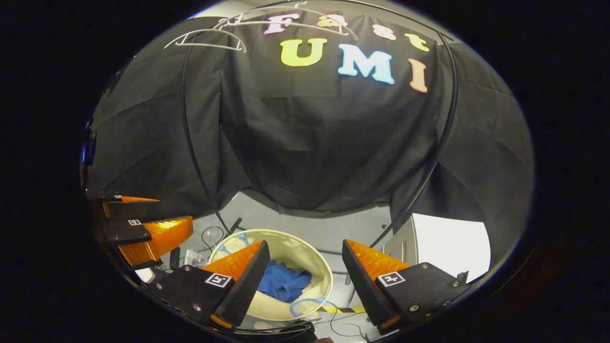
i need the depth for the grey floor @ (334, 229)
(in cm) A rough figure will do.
106 centimeters
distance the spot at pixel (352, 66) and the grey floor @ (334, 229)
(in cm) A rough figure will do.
122 centimeters
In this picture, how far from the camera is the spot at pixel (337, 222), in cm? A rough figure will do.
110 centimeters
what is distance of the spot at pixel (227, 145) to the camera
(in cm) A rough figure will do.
94 centimeters
